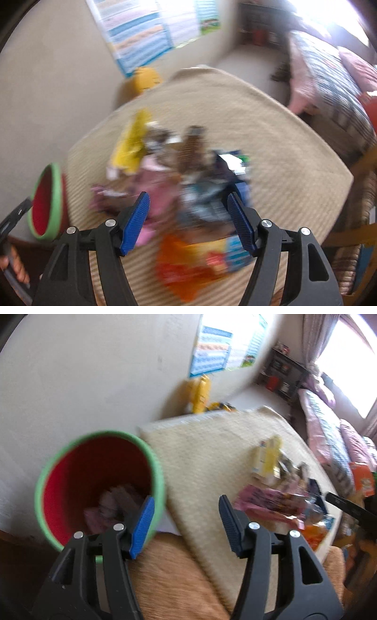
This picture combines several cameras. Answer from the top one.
Query: Need depth of the brown packet @ [193, 146] from the camera. In mm, please. Answer in a sentence.
Result: Its depth is about 190 mm.
Query: What's the camera's distance to the spot at [273, 108], in mm? Tell me briefly.
Result: About 258 mm from the camera.
Query: So how far away from us is the table @ [294, 165] in this picture, in mm? Answer in a sentence.
Result: It's 193 mm away.
